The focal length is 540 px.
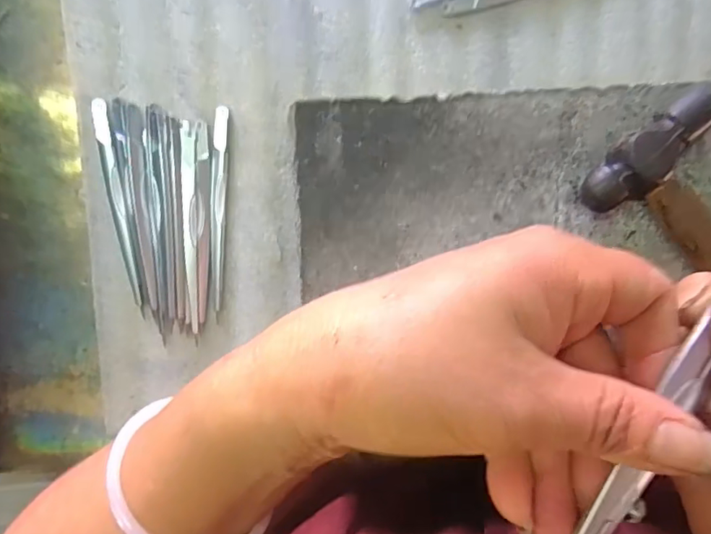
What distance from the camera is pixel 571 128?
0.746 feet

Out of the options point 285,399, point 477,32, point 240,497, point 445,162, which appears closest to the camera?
point 285,399

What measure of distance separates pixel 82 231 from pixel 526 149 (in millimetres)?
225

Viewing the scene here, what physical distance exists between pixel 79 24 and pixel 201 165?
0.09 m

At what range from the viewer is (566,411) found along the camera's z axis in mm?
134

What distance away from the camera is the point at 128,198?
28.6cm

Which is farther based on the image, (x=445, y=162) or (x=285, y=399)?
(x=445, y=162)

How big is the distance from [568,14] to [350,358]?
0.785 ft

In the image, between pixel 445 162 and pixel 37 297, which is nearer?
pixel 445 162

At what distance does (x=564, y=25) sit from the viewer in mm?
280

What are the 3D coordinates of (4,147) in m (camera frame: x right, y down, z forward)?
(-0.176, -0.060, 0.292)

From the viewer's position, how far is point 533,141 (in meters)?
0.23

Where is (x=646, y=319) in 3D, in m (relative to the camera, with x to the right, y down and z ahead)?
(0.087, 0.016, 0.154)

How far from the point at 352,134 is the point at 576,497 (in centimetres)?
16.1

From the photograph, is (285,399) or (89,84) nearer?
(285,399)

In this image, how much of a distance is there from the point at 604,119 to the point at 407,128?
85 millimetres

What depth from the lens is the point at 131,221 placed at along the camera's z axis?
11.31 inches

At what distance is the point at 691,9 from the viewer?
10.95 inches

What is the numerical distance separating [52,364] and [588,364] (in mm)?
272

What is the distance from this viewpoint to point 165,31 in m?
0.28

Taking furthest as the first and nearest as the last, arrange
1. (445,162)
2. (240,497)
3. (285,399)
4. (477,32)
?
(477,32)
(445,162)
(240,497)
(285,399)

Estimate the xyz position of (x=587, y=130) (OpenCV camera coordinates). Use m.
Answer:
(0.101, -0.058, 0.228)

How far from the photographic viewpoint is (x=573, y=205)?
0.754 ft
